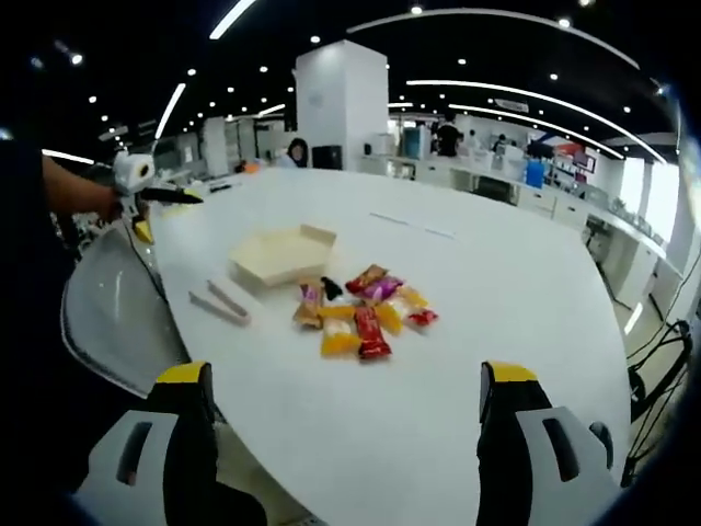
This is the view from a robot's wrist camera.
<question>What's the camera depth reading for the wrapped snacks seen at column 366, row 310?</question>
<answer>Approx. 306 millimetres.</answer>
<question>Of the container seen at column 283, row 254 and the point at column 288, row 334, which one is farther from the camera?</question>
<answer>The container seen at column 283, row 254.</answer>
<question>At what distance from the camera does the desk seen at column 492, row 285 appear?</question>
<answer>Approx. 370 millimetres.</answer>
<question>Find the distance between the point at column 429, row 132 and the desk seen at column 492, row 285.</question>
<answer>Approx. 2541 millimetres.</answer>
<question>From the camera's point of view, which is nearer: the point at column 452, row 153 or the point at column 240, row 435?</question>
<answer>The point at column 240, row 435.</answer>
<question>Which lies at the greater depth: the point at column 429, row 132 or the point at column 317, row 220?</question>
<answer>The point at column 429, row 132.</answer>
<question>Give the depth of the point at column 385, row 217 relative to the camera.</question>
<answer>Approx. 667 millimetres.</answer>
